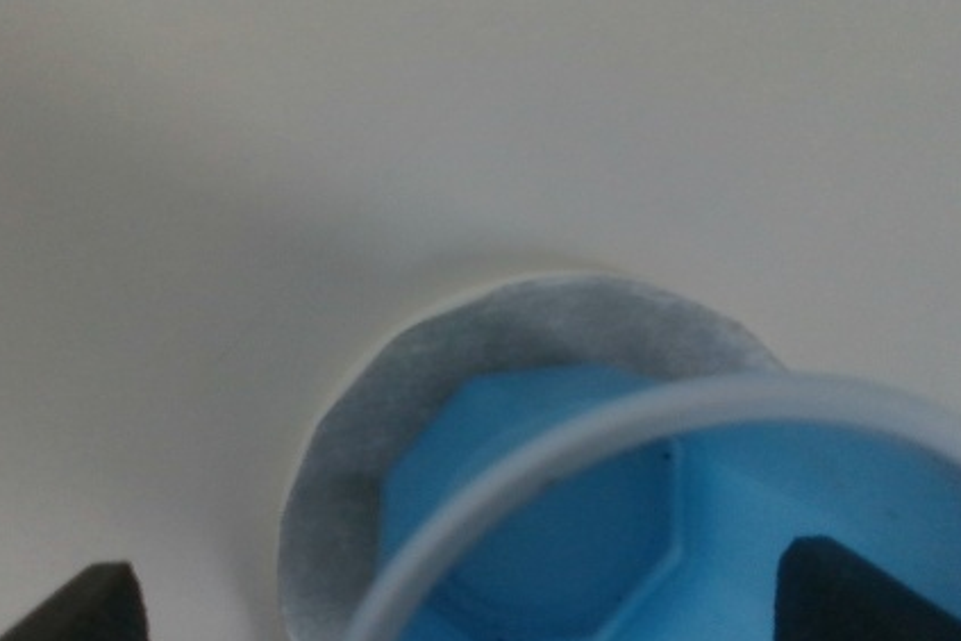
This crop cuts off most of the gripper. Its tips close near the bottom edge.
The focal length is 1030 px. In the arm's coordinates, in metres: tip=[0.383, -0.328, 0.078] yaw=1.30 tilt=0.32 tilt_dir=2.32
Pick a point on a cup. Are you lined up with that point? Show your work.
Cup: pixel (707, 573)
Spot straight below the gripper: (436, 546)
Gap right in the image ≈ 0.043 m
Gap up in the image ≈ -0.009 m
Image right, in the arm's axes = (cos(yaw), sin(yaw)) = (cos(1.30), sin(1.30)) = (0.267, 0.964)
Image up, in the arm's axes = (-sin(yaw), cos(yaw)) = (-0.964, 0.267)
Move = gap right * image right + gap up * image up = 0.043 * (0.267, 0.964) + (-0.009) * (-0.964, 0.267) = (0.020, 0.039) m
Target = tip + move = (0.383, -0.328) + (0.020, 0.039) = (0.403, -0.289) m
Length of the move = sqrt(0.020^2 + 0.039^2) = 0.044 m
Lined up (within 0.02 m)? 0.044 >= 0.02, so no
